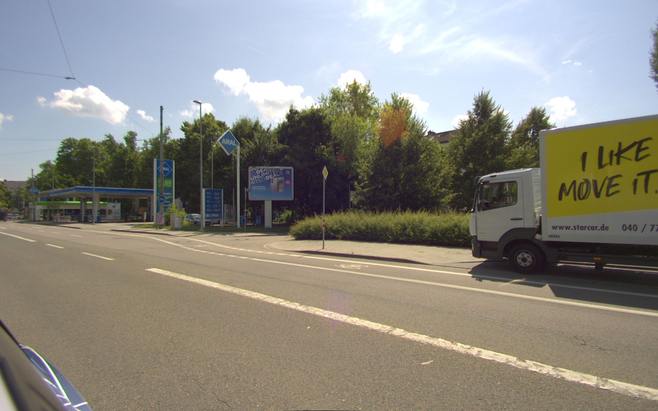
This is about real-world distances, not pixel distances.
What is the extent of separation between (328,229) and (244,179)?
16.2 m

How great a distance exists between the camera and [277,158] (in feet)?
103

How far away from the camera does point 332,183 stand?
102 ft

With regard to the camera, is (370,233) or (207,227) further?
(207,227)

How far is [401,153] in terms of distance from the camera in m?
20.6

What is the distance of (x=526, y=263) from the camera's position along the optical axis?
27.6ft

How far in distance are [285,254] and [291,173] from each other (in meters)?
17.7

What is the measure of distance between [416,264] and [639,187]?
5376 mm

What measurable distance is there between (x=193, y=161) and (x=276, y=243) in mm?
33420

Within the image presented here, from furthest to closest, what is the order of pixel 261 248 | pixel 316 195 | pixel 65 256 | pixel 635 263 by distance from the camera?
pixel 316 195
pixel 261 248
pixel 65 256
pixel 635 263

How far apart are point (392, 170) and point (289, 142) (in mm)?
14467

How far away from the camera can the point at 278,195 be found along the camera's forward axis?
2976 centimetres

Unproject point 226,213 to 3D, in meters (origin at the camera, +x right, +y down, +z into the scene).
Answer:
(-10.24, 0.91, 35.83)

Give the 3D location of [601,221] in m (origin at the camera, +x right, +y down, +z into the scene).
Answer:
(5.96, 0.35, 7.34)

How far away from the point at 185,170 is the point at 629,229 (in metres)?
47.5

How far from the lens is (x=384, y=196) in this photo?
2039 centimetres

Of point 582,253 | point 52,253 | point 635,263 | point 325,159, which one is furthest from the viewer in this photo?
point 325,159

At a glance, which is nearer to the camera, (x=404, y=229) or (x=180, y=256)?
(x=180, y=256)

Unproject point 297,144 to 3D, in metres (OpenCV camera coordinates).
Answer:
(-2.43, -5.50, 31.97)

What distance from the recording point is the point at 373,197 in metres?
22.2

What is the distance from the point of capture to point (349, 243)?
1594cm

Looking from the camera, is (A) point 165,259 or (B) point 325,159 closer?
(A) point 165,259

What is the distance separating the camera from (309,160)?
31.7 m
